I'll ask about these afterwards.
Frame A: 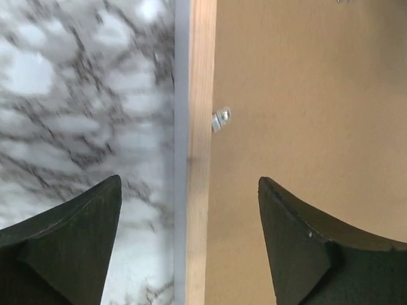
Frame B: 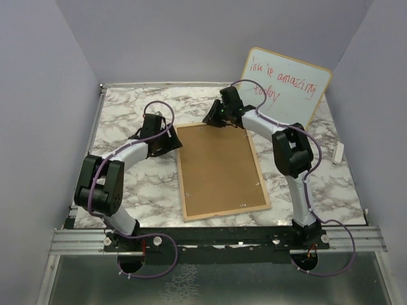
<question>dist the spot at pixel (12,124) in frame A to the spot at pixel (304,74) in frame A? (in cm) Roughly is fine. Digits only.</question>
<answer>17</answer>
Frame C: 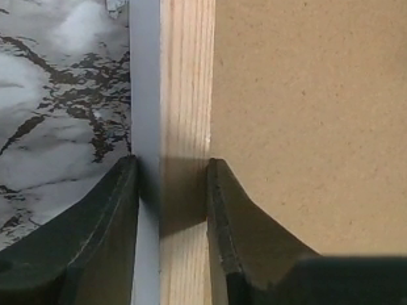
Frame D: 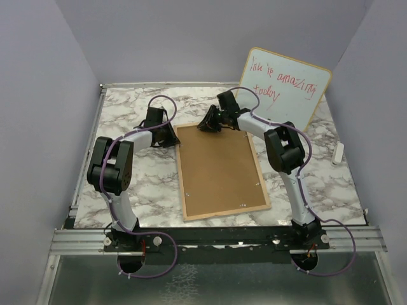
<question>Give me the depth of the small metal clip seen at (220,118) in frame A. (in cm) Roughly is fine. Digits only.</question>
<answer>18</answer>
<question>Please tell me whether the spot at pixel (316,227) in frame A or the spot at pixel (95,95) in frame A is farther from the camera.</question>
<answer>spot at pixel (95,95) in frame A</answer>
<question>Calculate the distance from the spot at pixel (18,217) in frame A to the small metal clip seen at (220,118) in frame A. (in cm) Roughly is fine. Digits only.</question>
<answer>12</answer>
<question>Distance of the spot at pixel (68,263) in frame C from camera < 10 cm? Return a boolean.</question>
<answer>True</answer>
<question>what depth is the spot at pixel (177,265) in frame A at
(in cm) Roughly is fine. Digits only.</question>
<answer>21</answer>
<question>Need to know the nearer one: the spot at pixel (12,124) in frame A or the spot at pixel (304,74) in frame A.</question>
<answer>spot at pixel (12,124) in frame A</answer>
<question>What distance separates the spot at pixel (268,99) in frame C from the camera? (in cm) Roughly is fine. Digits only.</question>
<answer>16</answer>
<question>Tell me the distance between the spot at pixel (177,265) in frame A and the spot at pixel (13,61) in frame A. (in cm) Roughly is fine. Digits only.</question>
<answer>16</answer>
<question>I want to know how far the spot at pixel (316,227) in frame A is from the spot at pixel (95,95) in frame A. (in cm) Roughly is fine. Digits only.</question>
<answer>12</answer>
